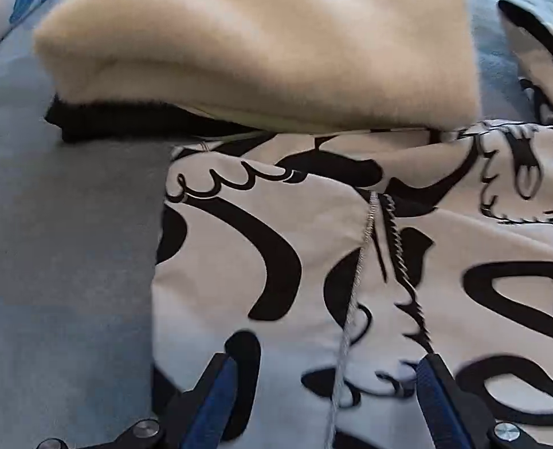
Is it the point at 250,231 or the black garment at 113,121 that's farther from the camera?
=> The farther one is the black garment at 113,121.
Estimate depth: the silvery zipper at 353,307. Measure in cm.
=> Maybe 12.3 centimetres.
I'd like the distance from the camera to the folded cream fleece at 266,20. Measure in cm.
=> It's 15.2 centimetres away.
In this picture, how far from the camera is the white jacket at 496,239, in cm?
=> That's 13.2 centimetres.
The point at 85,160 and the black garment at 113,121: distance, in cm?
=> roughly 2.7 centimetres
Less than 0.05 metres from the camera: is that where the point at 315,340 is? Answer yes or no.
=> No
